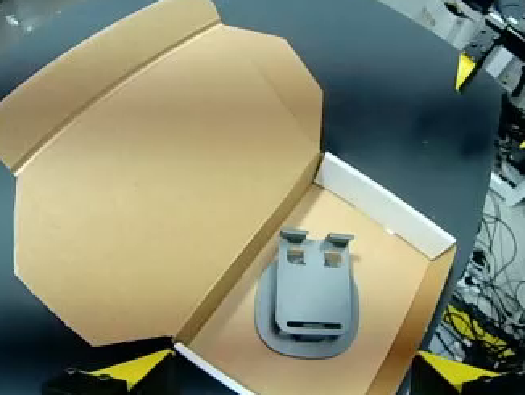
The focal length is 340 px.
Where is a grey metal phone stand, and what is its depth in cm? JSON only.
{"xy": [305, 307], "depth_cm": 24.2}
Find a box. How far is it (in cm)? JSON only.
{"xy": [161, 155], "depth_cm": 19.6}
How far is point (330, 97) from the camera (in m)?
0.371
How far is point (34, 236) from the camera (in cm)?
14.2
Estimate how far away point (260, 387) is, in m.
0.228
